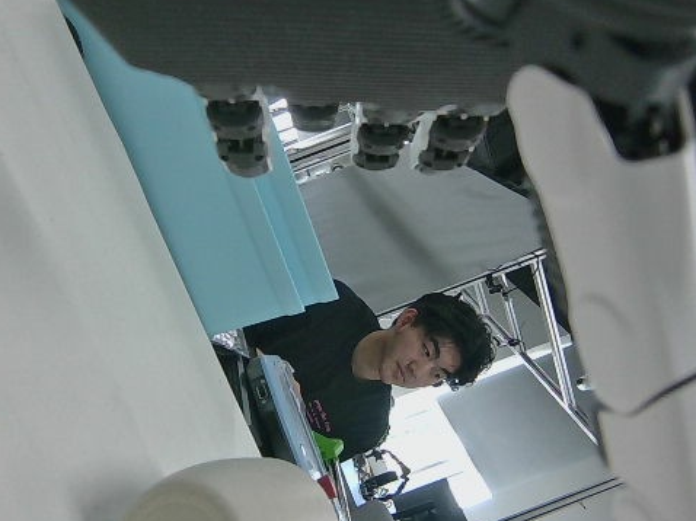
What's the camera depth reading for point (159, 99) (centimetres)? The depth is 51.5 centimetres.
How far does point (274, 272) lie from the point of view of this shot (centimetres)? Point (274, 272) sits about 56.1 centimetres away.
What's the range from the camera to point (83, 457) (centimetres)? 26.1 centimetres or so.
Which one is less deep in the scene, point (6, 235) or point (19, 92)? Point (6, 235).
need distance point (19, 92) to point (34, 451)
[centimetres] ~20.3 centimetres
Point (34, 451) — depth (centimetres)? Roughly 22.5 centimetres from the viewpoint.
